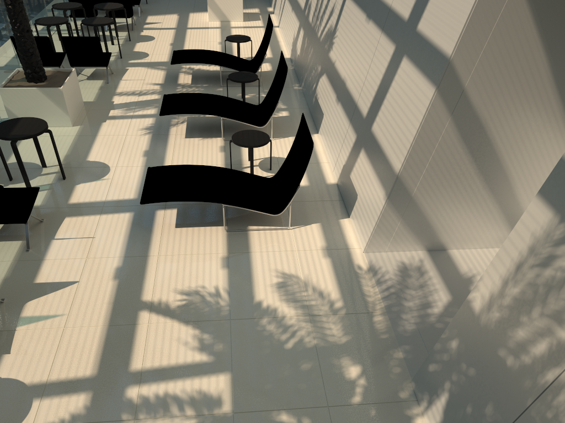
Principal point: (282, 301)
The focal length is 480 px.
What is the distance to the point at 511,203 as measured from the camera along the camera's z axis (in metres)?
5.57

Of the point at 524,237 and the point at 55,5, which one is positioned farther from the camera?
the point at 55,5

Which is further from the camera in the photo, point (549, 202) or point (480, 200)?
point (480, 200)

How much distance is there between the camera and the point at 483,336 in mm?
3494

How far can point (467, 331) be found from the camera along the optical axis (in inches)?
145

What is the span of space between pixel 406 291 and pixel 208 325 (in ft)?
7.25

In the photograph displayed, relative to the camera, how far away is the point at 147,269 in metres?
5.49

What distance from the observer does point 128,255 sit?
5.66m

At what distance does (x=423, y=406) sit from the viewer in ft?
13.6

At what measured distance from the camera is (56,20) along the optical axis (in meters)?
10.4

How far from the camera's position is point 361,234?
5938 mm

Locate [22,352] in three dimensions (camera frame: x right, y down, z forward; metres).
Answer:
(-2.45, 0.49, 4.52)

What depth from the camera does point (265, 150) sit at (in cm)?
784

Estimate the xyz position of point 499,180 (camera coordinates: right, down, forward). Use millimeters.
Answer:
(2412, -1334, 5343)

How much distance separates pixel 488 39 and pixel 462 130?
839 mm

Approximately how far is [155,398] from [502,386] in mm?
2769

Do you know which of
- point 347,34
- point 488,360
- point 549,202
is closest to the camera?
point 549,202

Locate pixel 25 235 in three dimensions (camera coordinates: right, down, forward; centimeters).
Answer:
(-315, -80, 591)

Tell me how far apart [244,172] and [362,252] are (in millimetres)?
2012

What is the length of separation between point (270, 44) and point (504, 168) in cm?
918

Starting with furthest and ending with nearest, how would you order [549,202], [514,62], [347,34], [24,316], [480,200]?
[347,34]
[480,200]
[24,316]
[514,62]
[549,202]

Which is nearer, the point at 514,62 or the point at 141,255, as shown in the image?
the point at 514,62

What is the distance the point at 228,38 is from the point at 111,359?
8997mm
